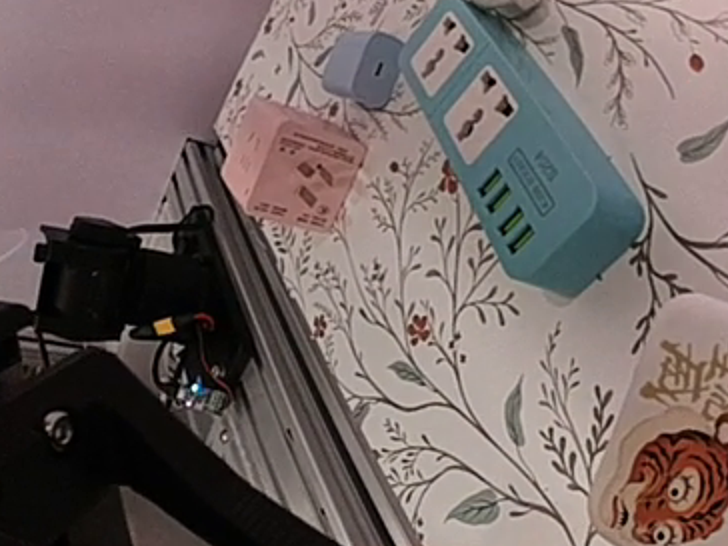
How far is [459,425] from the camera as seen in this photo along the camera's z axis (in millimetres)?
295

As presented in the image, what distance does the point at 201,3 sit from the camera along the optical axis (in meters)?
0.61

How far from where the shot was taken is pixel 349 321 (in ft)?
1.26

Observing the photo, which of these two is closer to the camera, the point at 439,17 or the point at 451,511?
the point at 451,511

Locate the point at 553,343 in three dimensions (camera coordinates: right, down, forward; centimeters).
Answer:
(7.4, 2.7, 26.1)

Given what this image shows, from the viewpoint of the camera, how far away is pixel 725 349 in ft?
0.38

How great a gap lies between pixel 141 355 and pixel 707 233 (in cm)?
48.2

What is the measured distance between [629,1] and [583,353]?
0.491 ft

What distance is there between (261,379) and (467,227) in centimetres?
20.7

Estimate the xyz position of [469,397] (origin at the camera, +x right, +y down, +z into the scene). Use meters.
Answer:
(0.046, 0.054, 0.293)

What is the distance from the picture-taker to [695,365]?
12.1cm

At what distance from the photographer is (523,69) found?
0.28m

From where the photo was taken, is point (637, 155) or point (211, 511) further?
point (637, 155)

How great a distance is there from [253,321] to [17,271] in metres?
0.17

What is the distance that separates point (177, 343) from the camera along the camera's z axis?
53.7 centimetres

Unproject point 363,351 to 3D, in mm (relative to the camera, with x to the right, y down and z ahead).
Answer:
(-1, 42, 366)

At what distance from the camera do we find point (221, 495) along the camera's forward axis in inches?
3.98

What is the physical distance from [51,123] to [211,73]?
168 mm

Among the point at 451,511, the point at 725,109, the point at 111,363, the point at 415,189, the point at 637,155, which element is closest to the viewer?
the point at 111,363

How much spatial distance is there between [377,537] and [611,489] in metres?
0.22

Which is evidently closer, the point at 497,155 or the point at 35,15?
the point at 497,155

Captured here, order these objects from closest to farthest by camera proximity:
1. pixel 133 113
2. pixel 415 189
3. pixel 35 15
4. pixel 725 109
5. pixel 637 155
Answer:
pixel 725 109
pixel 637 155
pixel 415 189
pixel 35 15
pixel 133 113

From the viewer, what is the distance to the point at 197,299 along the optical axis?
0.52 meters
